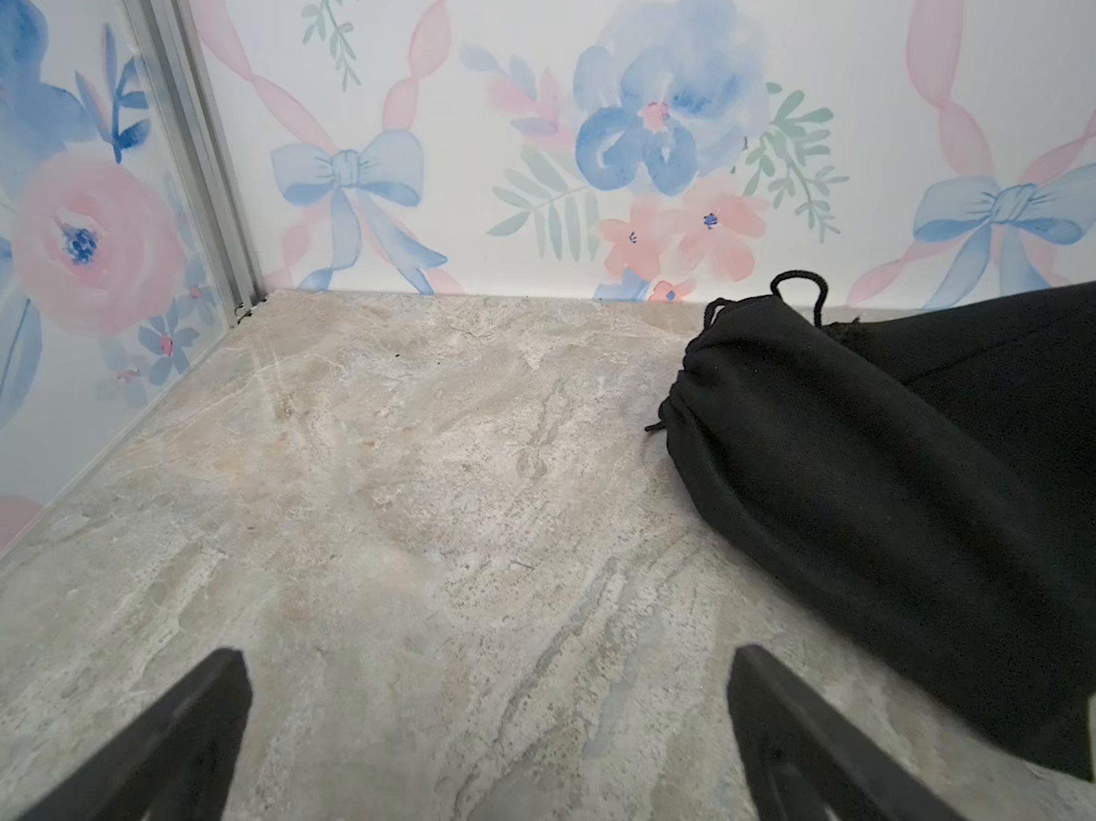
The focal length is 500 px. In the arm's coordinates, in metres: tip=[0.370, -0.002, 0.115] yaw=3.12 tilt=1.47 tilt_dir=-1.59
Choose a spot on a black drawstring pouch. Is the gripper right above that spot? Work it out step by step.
Black drawstring pouch: at (958, 469)
Where the gripper would land: below the image
Gap right in the image ≈ 0.162 m
Gap up in the image ≈ 0.079 m
Image right, in the arm's axes = (cos(yaw), sin(yaw)) = (cos(3.12), sin(3.12)) = (-1.000, 0.022)
Image up, in the arm's axes = (-sin(yaw), cos(yaw)) = (-0.022, -1.000)
Move = gap right × image right + gap up × image up = 0.162 × (-1.000, 0.022) + 0.079 × (-0.022, -1.000) = (-0.164, -0.075) m
New position = tip + move = (0.370, -0.002) + (-0.164, -0.075) = (0.206, -0.077) m
Distance to move = √((-0.164)² + (-0.075)²) = 0.180 m
Lined up (within 0.02 m)? 0.180 ≥ 0.02, so no
